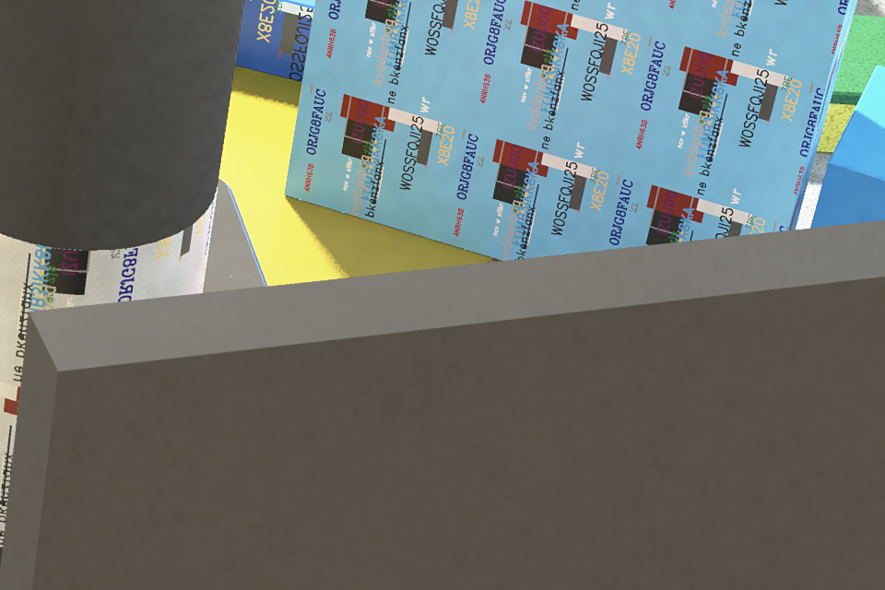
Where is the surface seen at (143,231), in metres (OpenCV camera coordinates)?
(-0.087, -0.018, 0.963)

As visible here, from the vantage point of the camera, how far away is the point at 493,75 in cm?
122.4

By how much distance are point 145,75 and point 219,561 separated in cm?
26.2

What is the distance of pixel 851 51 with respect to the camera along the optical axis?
1381mm

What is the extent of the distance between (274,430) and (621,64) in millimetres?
545

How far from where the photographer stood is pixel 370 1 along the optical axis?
4.008ft

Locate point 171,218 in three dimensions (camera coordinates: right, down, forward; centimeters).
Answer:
(-7.9, -2.2, 96.8)

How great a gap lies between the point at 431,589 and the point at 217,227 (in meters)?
0.525

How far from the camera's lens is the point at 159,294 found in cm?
98.3

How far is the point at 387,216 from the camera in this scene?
1.270 m

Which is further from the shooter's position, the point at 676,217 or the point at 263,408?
the point at 676,217

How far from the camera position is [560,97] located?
1221 millimetres

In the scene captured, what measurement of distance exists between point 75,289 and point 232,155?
1.098ft

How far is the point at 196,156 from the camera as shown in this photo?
3.158ft

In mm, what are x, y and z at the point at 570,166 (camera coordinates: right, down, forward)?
(48, -48, 1235)

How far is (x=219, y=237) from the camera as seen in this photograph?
1.235 metres

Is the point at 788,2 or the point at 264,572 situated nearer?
the point at 264,572

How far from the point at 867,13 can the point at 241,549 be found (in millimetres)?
829

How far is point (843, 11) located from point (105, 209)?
1.088 feet

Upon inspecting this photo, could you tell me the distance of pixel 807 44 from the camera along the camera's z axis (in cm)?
118.1
